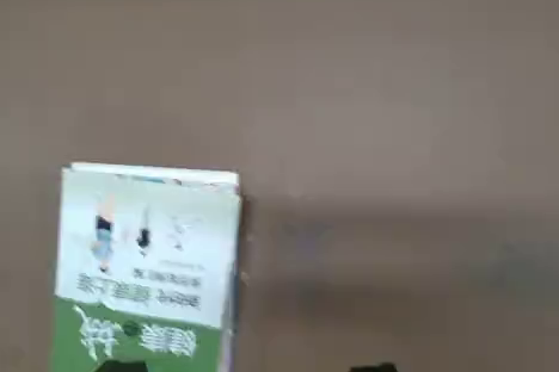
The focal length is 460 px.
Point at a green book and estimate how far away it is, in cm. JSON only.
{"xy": [148, 234], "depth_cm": 43.2}
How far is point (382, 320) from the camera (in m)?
0.452
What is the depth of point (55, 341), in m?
0.463
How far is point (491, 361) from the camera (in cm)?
44.1
